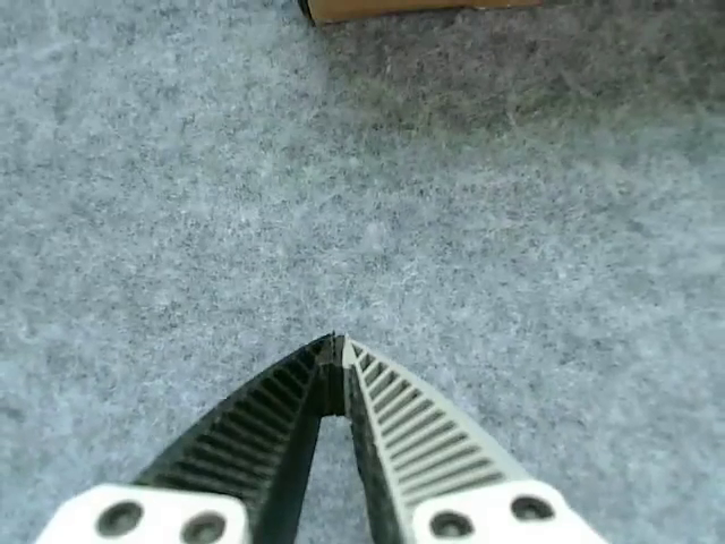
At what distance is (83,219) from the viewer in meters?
0.15

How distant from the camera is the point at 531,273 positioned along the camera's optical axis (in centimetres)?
14.0

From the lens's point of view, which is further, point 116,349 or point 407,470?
point 116,349

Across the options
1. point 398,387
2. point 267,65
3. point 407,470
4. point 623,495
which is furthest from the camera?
point 267,65

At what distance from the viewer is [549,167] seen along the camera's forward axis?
0.470ft

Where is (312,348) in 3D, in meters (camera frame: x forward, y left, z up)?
(0.123, 0.012, -0.019)

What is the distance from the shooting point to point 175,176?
15.3cm

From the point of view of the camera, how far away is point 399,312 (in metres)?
0.14

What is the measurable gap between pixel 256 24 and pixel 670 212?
13.1 centimetres

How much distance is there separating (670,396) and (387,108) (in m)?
0.11

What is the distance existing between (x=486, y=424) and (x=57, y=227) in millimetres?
136

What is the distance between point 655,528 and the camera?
0.416ft

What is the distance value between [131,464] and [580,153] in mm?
151

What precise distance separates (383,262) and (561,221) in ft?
0.16

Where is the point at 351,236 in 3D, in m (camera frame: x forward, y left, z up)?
(0.146, 0.003, 0.010)

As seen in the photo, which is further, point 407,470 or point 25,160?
point 25,160

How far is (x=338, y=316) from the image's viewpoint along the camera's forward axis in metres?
0.14

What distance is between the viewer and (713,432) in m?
0.13

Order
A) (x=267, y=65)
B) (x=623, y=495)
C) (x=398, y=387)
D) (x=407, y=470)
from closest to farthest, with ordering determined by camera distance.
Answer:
1. (x=407, y=470)
2. (x=398, y=387)
3. (x=623, y=495)
4. (x=267, y=65)

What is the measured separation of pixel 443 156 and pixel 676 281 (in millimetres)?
70

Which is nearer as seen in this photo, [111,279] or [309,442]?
[309,442]

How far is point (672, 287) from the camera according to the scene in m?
0.14

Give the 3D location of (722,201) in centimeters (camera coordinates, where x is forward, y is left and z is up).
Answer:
(13.8, -9.7, 1.9)
